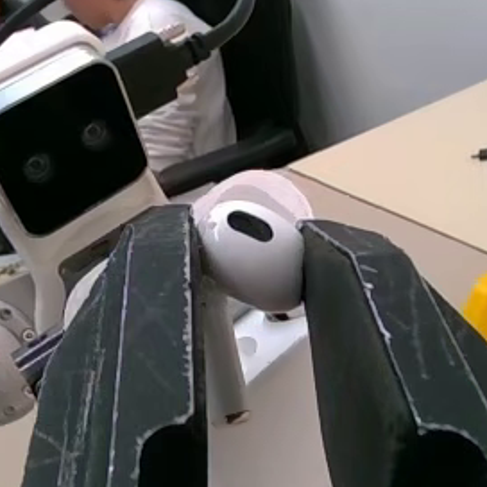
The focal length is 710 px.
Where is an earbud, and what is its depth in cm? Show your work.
Location: (251, 247)
Endpoints: (249, 203), (249, 303)
Size in the image = 303 - 203 = 100 px
Physical size ≈ 1.4 cm
Depth = focal length × physical size / size in the image = 710 × 1.4 / 100 = 9.9 cm
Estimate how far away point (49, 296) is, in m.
0.210
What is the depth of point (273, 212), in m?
0.101
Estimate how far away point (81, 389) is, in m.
0.062
